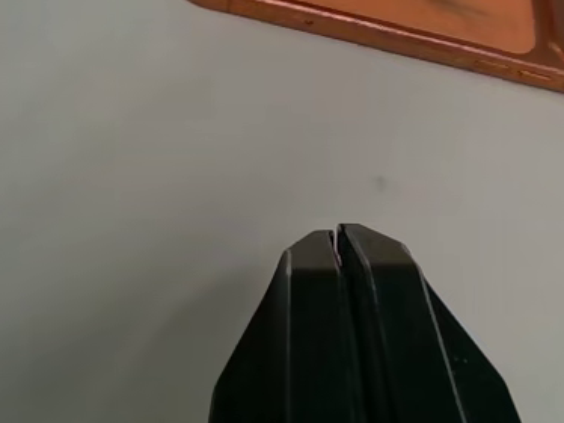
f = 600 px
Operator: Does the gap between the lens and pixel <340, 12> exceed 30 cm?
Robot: No.
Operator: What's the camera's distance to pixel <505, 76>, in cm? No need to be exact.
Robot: About 19 cm.
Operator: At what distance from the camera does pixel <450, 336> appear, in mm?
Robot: About 67 mm.
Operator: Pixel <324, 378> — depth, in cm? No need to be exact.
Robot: About 6 cm.
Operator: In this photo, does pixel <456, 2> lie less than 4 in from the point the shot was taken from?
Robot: No.
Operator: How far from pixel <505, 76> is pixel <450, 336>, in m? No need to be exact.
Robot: About 0.15 m.
